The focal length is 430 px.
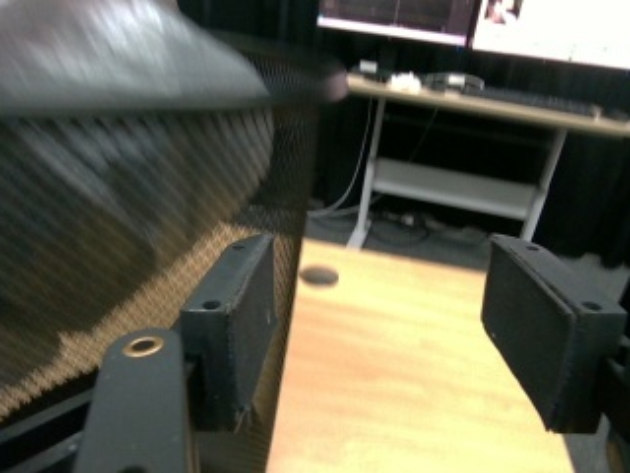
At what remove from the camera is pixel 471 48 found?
1617 millimetres

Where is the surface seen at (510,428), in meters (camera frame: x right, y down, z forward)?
(0.164, 0.161, 0.346)

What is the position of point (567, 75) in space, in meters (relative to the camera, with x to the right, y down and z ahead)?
(1.058, -0.672, 1.710)

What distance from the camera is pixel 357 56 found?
6.287ft

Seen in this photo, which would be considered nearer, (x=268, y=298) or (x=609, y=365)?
(x=609, y=365)

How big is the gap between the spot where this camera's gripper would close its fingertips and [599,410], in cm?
5.8

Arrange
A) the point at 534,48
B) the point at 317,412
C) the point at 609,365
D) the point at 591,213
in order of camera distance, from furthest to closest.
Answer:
the point at 591,213 > the point at 534,48 > the point at 317,412 > the point at 609,365

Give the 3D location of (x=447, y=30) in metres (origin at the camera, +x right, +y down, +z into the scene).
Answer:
(0.513, -0.794, 1.610)

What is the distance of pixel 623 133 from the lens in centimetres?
121.5

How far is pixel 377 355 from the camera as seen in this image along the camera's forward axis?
414 mm

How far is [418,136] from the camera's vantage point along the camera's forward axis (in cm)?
196.0

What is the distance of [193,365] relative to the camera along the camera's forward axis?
0.068 meters

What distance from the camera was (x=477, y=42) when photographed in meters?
1.598

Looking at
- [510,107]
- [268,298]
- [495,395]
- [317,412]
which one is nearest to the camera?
[268,298]

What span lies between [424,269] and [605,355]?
20.22 inches

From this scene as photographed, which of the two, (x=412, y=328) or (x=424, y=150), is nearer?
(x=412, y=328)

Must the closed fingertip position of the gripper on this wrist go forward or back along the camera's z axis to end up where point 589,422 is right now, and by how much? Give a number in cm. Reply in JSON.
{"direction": "back", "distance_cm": 4.2}

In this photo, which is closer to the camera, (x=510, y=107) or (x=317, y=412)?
(x=317, y=412)

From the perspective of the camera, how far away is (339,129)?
207.4 centimetres

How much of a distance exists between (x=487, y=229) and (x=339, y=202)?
2.512ft

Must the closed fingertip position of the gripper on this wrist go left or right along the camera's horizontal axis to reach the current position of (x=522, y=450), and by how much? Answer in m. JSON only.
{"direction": "right", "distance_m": 0.150}

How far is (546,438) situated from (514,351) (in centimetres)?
32.9

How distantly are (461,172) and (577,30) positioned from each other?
70.0cm

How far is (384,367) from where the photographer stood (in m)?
0.401

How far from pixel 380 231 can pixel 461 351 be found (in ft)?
5.511

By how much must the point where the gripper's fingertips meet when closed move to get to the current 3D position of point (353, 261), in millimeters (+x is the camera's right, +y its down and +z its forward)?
(36, 26, 461)
